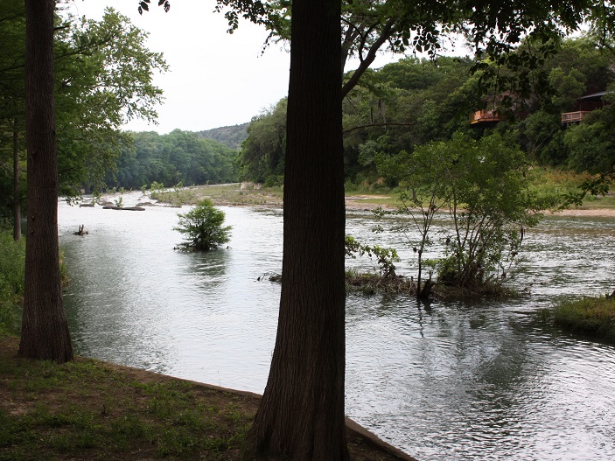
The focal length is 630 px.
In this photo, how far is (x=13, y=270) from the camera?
1772 centimetres

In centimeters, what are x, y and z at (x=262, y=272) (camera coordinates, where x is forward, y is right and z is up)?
(2406, -170, -160)

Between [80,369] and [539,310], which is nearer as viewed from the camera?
[80,369]

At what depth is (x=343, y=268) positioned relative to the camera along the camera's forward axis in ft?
18.7

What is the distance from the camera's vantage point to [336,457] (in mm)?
5499

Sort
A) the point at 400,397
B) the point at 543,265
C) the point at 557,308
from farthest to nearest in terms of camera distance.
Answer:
the point at 543,265
the point at 557,308
the point at 400,397

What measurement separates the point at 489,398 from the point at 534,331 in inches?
192

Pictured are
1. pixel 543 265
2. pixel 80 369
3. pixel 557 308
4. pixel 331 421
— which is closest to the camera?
pixel 331 421

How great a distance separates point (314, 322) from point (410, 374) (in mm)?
6712

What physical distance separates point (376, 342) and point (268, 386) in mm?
8543

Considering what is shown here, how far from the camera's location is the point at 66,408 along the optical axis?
6604 mm

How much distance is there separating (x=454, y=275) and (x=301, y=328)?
1429 cm

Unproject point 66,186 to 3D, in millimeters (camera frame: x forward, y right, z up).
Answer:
(21328, -8139, 1480)

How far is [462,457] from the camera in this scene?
25.9 feet

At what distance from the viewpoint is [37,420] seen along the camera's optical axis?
6079mm

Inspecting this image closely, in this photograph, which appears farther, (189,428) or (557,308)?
(557,308)

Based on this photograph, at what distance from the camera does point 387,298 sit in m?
19.0

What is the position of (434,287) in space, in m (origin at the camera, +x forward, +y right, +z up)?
(18.81, 3.76, -1.69)

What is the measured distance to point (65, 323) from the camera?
8.82 metres

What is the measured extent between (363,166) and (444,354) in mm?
57434

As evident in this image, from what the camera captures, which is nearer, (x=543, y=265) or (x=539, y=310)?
(x=539, y=310)

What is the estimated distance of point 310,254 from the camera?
5.44m

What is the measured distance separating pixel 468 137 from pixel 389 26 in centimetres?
1009
